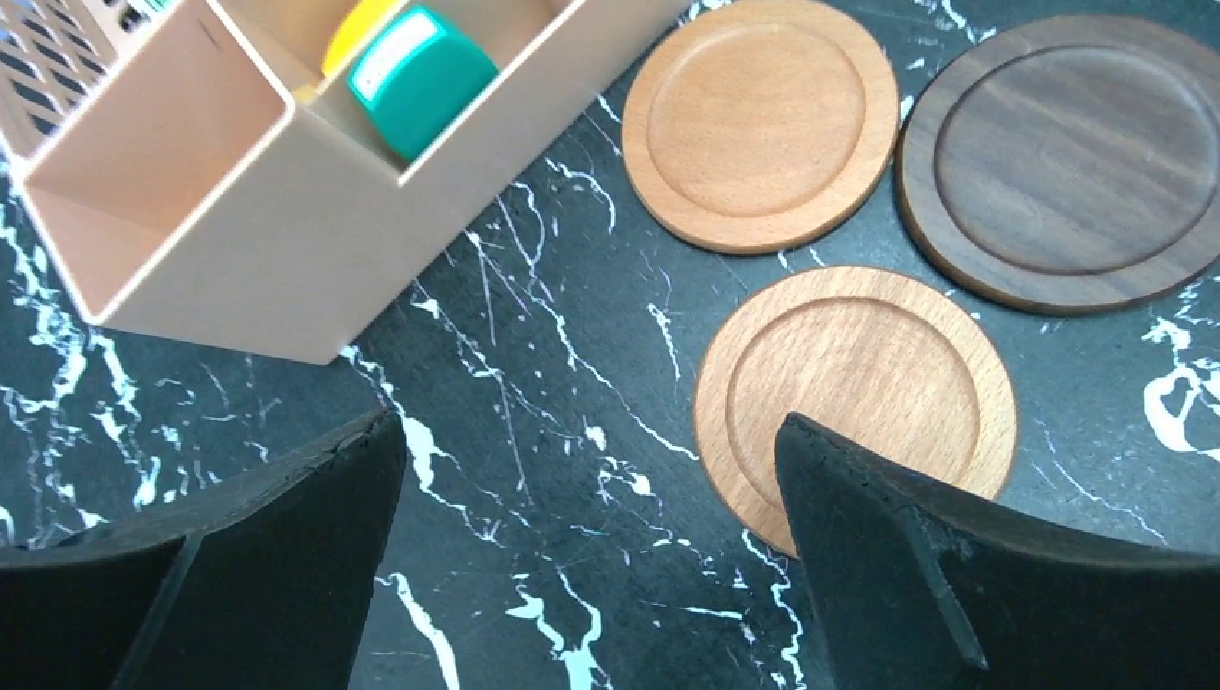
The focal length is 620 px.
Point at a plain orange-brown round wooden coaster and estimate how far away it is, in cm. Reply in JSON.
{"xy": [760, 115], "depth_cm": 20.5}
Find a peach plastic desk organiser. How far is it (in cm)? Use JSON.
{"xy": [239, 223], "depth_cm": 17.0}
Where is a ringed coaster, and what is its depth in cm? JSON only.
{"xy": [1061, 147], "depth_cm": 17.7}
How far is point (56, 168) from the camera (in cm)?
18.7
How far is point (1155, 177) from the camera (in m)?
0.169
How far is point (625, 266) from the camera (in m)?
0.217
